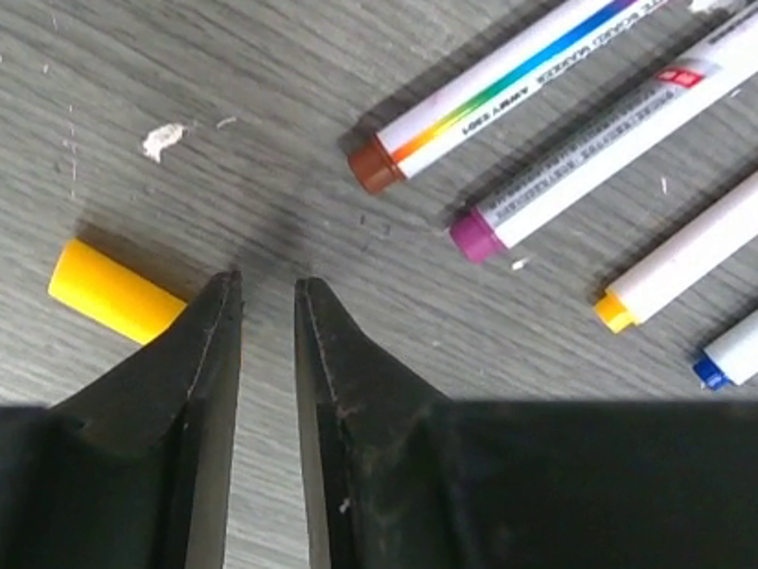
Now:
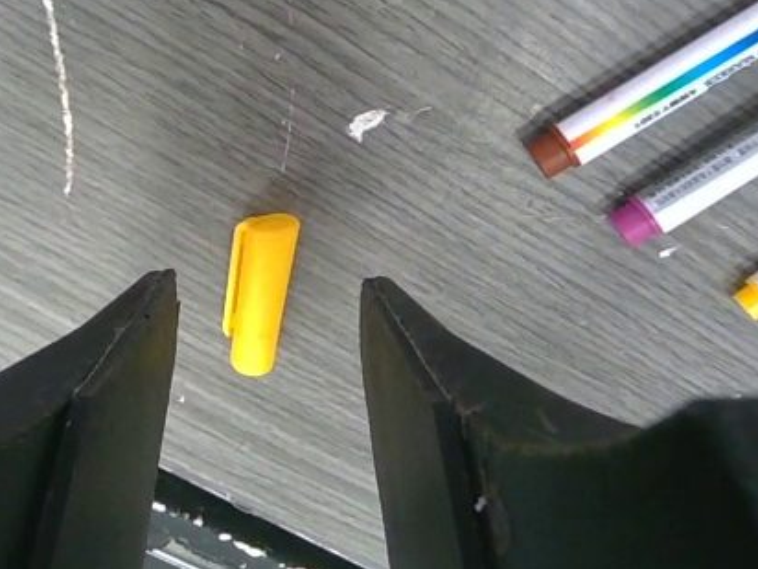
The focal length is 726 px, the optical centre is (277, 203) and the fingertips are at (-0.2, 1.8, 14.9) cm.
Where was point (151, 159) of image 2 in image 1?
out of view
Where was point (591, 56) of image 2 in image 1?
[413, 51]
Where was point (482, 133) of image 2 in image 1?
[298, 144]
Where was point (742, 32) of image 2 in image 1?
[574, 19]
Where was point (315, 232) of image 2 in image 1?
[121, 265]
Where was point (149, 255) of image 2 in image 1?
out of view
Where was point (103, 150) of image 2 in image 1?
out of view
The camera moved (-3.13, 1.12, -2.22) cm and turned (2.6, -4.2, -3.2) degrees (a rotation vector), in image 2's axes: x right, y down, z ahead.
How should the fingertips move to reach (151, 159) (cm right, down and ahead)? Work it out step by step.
Match in image 1: out of view, so can't triangulate
Depth: about 16.8 cm
Right of the camera = (x - centre x) * depth / focal length = (151 - 277) * 16.8 / 726 = -2.9 cm
Down from the camera = (y - centre y) * depth / focal length = (159 - 203) * 16.8 / 726 = -1.0 cm
From the fingertips = (right, down, depth) - fingertips = (-2.9, -1.0, 16.8) - (-0.2, 1.8, 14.9) = (-2.7, -2.8, 1.9) cm
Between the fingers? no
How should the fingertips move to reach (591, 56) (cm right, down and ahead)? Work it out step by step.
Match in image 1: (413, 51)
Lens distortion: small
With the camera's turn undone = (413, 51) rotated by (-2.6, 4.2, 3.2) degrees = (475, 92)
Parallax in x = 475 - 591 = -116 px
Pixels from centre = 475 - 277 = 198 px
Depth = (focal length * move right - pixels from centre * move ahead) / parallax = (726 * (-3.13) - 198 * (-2.22)) / (-116) = (-2272.38 - (-439.56)) / (-116) = -1832.82 / (-116) = 15.8 cm
Right of the camera = (x - centre x) * depth / focal length = (591 - 277) * 15.8 / 726 = 6.8 cm
Down from the camera = (y - centre y) * depth / focal length = (56 - 203) * 15.8 / 726 = -3.2 cm
From the fingertips = (right, down, depth) - fingertips = (6.8, -3.2, 15.8) - (-0.2, 1.8, 14.9) = (7.0, -5.0, 0.9) cm
Between the fingers? no
